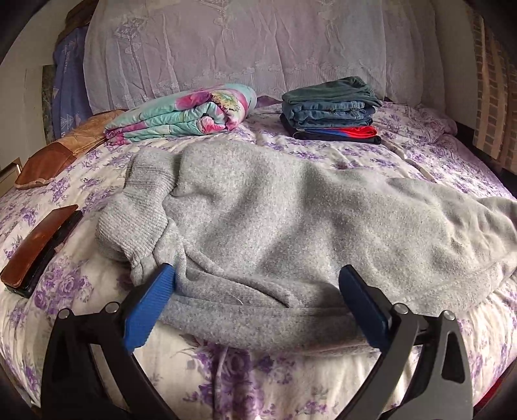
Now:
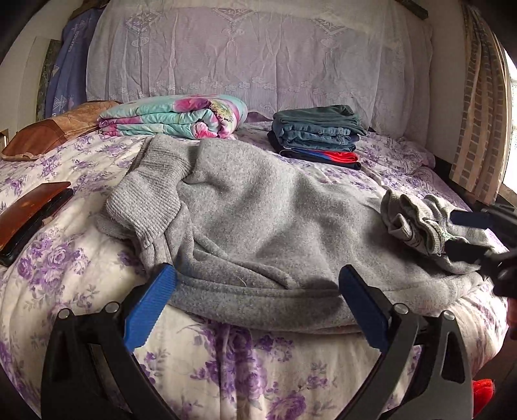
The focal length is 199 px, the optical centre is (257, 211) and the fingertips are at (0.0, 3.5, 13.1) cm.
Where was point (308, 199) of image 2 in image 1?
[317, 194]
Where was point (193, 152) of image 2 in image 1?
[178, 161]
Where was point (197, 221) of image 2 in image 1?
[190, 235]
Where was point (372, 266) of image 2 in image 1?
[389, 273]
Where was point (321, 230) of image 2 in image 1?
[332, 231]
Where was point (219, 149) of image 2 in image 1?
[203, 154]
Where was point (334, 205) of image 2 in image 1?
[348, 198]
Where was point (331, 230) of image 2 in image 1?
[343, 232]
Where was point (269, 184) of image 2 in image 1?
[267, 184]
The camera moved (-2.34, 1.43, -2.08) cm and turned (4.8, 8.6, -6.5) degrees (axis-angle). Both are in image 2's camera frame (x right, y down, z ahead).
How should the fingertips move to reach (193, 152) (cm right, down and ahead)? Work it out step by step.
Match in image 1: (178, 161)
Lens distortion: small
Without the rotation = (178, 161) rotated by (-4.8, -8.6, 6.5) degrees = (149, 165)
Shift in x = 149 - 193 = -44 px
Pixels from centre = 149 - 257 = -108 px
Depth = (focal length * move right - pixels from centre * move ahead) / shift = (199 * (-2.34) - (-108) * (-2.08)) / (-44) = (-465.66 - 224.64) / (-44) = -690.3 / (-44) = 15.7 cm
Right of the camera: about -5.4 cm
Down from the camera: about -5.0 cm
From the fingertips = (right, down, depth) - fingertips = (-5.4, -5.0, 15.7) - (0.0, 3.5, 13.1) = (-5.4, -8.5, 2.6) cm
If I closed now, would that point be between the fingertips? no
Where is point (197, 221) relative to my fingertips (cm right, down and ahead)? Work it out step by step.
Match in image 1: (190, 235)
Lens distortion: small
Without the rotation = (190, 235) rotated by (-4.8, -8.6, 6.5) degrees = (150, 244)
Shift in x = 150 - 197 = -47 px
Pixels from centre = 150 - 257 = -107 px
Depth = (focal length * move right - pixels from centre * move ahead) / shift = (199 * (-2.34) - (-107) * (-2.08)) / (-47) = (-465.66 - 222.56) / (-47) = -688.22 / (-47) = 14.6 cm
Right of the camera = (x - centre x) * depth / focal length = (197 - 257) * 14.6 / 199 = -4.4 cm
Down from the camera = (y - centre y) * depth / focal length = (221 - 211) * 14.6 / 199 = 0.7 cm
From the fingertips = (right, down, depth) - fingertips = (-4.4, 0.7, 14.6) - (0.0, 3.5, 13.1) = (-4.4, -2.8, 1.5) cm
If I closed now, would that point be between the fingertips? no
